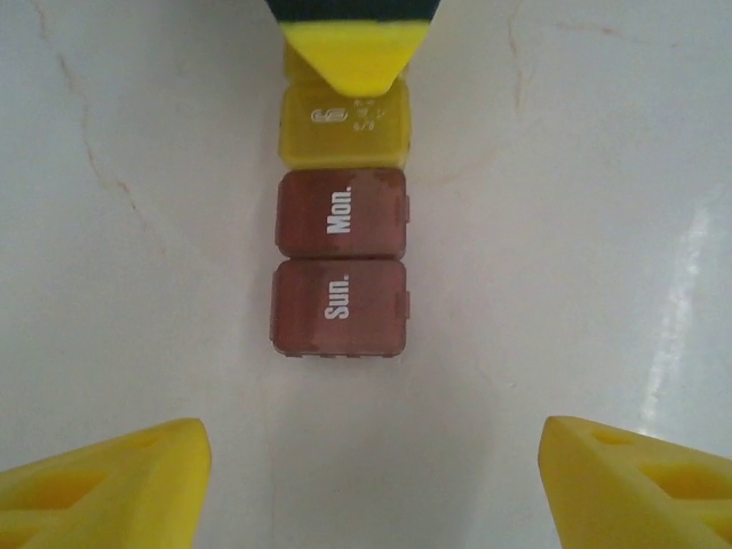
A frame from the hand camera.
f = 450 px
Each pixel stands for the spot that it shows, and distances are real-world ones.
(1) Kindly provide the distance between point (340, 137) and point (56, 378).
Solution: 13.0 cm
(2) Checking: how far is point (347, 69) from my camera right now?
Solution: 11.9 cm
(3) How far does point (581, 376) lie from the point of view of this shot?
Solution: 14.1 cm
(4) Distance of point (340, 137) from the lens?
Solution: 13.8 cm
